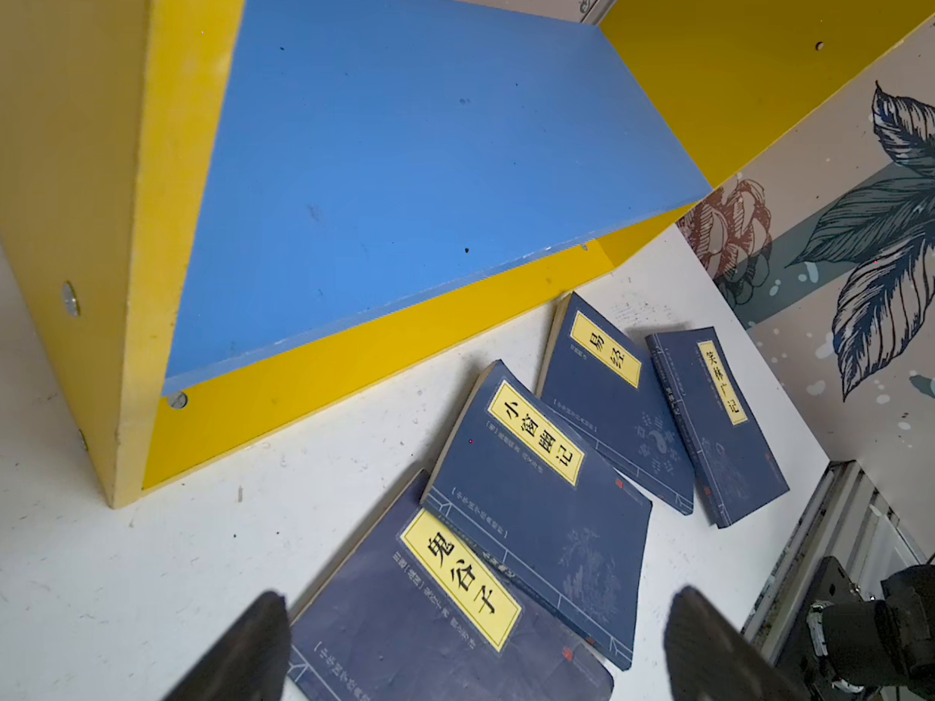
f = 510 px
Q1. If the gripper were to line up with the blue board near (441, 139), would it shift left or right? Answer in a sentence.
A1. Aligning the TCP with the blue board near (441, 139) requires a shift to the left.

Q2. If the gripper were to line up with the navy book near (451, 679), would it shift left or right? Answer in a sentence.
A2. Aligning the TCP with the navy book near (451, 679) requires a shift to the left.

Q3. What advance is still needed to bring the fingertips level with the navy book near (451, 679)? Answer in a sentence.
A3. The along-axis distance from the fingertips to the navy book near (451, 679) works out to 11.6 cm.

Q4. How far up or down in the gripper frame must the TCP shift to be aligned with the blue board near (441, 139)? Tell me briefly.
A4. The gripper should go 4.3 cm up.

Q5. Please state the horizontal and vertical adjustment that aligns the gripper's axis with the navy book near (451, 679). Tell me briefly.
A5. Move 1.2 cm left and 21.8 cm down.

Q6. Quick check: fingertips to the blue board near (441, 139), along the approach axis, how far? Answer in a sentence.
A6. The forward distance from the fingertips along the gripper's axis to the blue board near (441, 139) is 25.0 cm.

